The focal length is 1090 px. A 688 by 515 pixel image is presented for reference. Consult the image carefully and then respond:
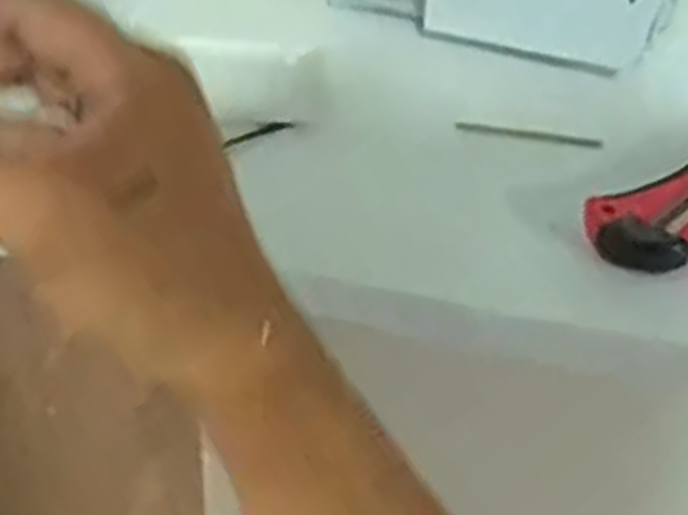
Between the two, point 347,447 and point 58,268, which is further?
point 347,447

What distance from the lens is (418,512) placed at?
1.121 feet

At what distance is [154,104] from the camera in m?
0.319

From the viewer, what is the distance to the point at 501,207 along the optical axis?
46.5 cm

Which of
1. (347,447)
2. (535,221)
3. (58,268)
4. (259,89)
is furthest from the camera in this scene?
(259,89)

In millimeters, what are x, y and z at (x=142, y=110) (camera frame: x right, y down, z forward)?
(-58, -43, 317)

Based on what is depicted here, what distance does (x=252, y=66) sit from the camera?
539mm

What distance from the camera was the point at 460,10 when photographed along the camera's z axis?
0.551 meters

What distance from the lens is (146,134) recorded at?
317 millimetres

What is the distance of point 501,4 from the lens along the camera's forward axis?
54.4cm

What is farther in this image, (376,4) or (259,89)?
(376,4)

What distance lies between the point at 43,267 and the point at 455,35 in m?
0.320

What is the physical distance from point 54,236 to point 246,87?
10.09 inches

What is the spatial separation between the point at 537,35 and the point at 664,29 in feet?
0.253

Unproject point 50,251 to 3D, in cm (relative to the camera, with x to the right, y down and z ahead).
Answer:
(-7.9, -0.2, 29.9)

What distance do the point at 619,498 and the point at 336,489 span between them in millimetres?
997

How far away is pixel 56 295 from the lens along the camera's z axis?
0.302m

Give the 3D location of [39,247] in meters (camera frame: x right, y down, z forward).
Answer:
(-0.082, -0.003, 0.297)

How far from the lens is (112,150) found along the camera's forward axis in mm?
313

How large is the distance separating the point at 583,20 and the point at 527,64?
0.037 m

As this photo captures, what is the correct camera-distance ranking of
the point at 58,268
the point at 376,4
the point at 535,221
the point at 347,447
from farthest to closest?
1. the point at 376,4
2. the point at 535,221
3. the point at 347,447
4. the point at 58,268

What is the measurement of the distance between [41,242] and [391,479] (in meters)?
0.128

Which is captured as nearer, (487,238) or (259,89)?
(487,238)
